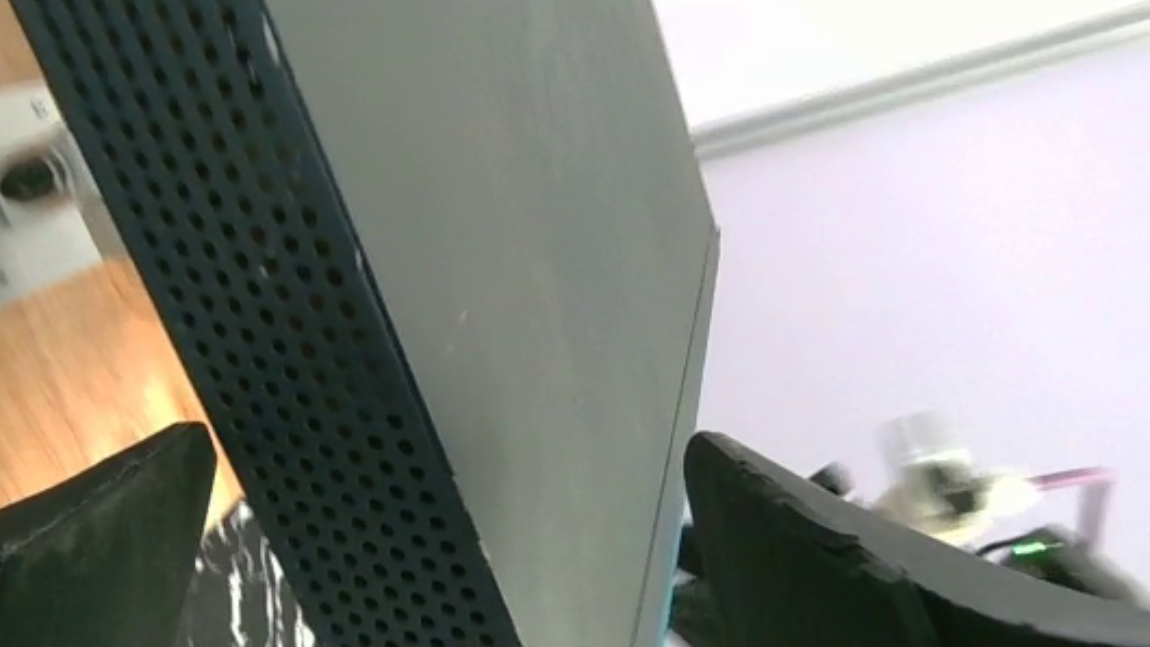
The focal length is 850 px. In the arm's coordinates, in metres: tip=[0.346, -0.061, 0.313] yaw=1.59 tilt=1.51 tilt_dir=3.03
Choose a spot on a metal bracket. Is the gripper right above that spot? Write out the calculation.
Metal bracket: pixel (24, 239)
Where the gripper would land: (447, 445)
Error right in the image ≈ 0.084 m (measured in the arm's xy plane; from this camera angle, the point appears left of the landing spot)
Error up in the image ≈ 0.205 m
Image right, in the arm's axes = (cos(yaw), sin(yaw)) = (cos(1.59), sin(1.59)) = (-0.019, 1.000)
Image up, in the arm's axes = (-sin(yaw), cos(yaw)) = (-1.000, -0.019)
Move = error right × image right + error up × image up = 0.084 × (-0.019, 1.000) + 0.205 × (-1.000, -0.019) = (-0.207, 0.080) m
New position = tip + move = (0.346, -0.061) + (-0.207, 0.080) = (0.139, 0.019) m
Distance to move = √((-0.207)² + 0.080²) = 0.222 m
Lined up (within 0.02 m)? 0.222 ≥ 0.02, so no
